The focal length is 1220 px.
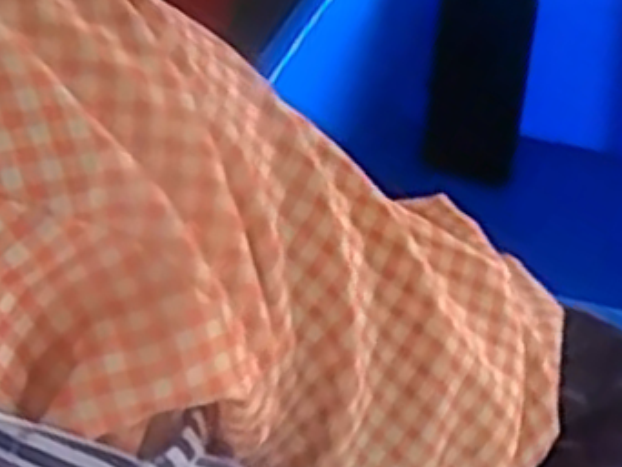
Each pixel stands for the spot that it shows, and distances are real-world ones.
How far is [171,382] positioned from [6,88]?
0.060m

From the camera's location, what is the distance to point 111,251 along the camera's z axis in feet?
0.760

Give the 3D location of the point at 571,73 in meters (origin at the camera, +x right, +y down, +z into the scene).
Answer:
(0.213, -0.131, 0.977)

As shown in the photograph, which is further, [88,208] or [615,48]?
[615,48]

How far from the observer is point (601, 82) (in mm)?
975

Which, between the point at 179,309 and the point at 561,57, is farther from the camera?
the point at 561,57

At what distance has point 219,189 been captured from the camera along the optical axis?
0.256m

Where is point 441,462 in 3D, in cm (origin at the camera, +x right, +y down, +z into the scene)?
(3.3, 5.8, 31.0)

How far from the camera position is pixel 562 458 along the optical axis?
33.1cm

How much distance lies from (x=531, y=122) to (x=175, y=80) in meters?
0.780

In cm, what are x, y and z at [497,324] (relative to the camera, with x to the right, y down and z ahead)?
(5.0, 2.4, 32.4)

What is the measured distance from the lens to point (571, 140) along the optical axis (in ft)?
3.298

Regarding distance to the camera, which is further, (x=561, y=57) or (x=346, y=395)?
(x=561, y=57)

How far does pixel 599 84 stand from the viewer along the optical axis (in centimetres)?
97.5

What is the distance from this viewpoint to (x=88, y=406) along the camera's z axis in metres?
0.223

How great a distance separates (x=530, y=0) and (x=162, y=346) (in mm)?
764

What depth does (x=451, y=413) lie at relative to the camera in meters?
0.305

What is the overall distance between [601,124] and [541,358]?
0.693 meters

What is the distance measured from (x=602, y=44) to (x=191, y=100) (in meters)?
0.755

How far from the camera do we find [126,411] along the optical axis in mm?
226

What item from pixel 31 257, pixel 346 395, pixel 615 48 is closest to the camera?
pixel 31 257

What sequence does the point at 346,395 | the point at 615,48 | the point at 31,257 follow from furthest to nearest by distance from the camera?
the point at 615,48, the point at 346,395, the point at 31,257
